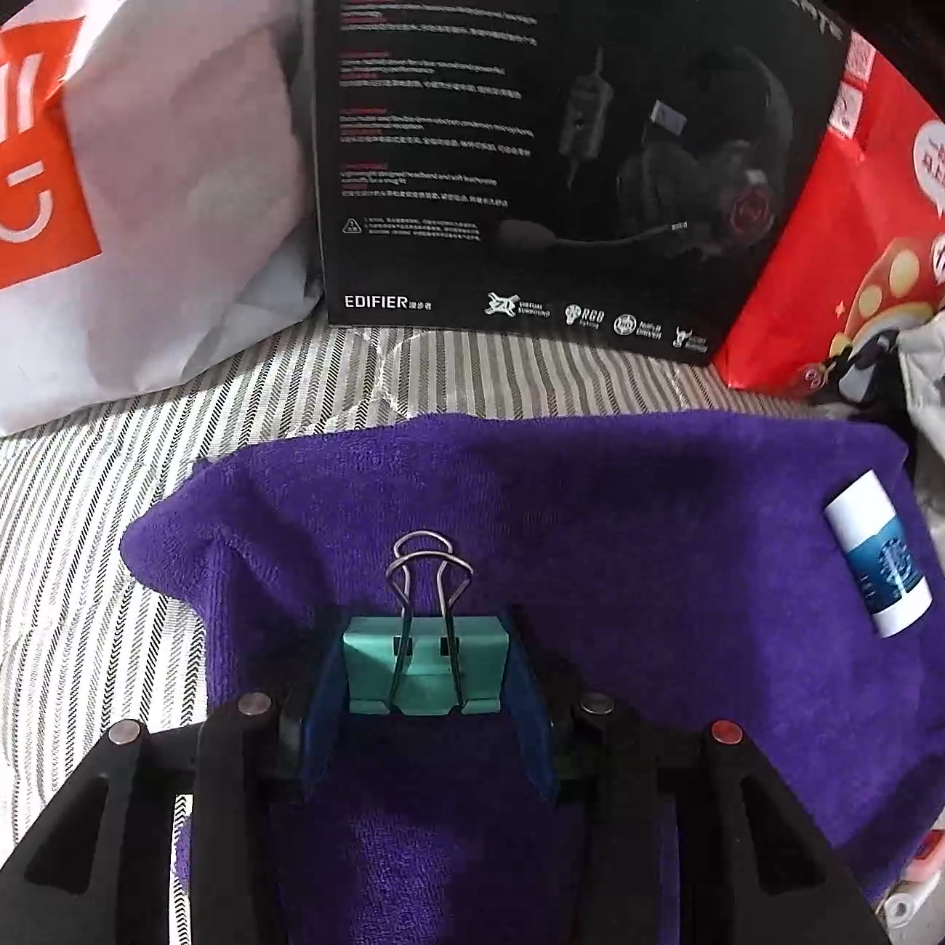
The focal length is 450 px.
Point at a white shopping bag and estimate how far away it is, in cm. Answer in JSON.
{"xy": [94, 211], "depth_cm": 7.8}
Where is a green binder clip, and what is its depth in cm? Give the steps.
Location: (413, 664)
Edges: (348, 623), (501, 623)
Apparent span = 501 - 348 = 153 px
True span ≈ 3.9 cm
Depth = focal length × true span / apparent span = 450 × 3.9 / 153 = 11.5 cm
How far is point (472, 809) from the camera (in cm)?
10.1
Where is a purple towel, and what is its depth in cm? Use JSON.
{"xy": [667, 552], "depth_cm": 14.3}
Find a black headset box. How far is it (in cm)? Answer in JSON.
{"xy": [586, 169], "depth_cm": 12.7}
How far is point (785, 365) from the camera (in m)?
0.18
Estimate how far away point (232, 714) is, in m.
0.07
